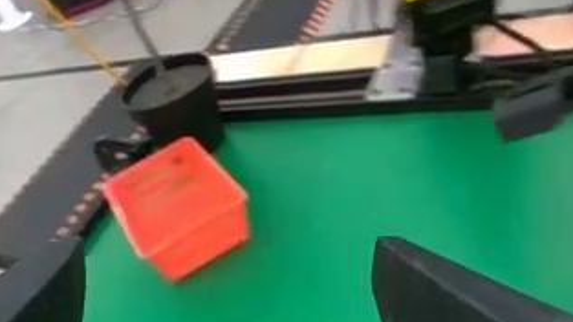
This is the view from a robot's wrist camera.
farther item, the point at <26, 53> vs the point at <154, 304>: The point at <26, 53>.
the point at <55, 182> camera distance: 7.9 feet.
closer: the point at <0, 125> or the point at <48, 308>: The point at <48, 308>.
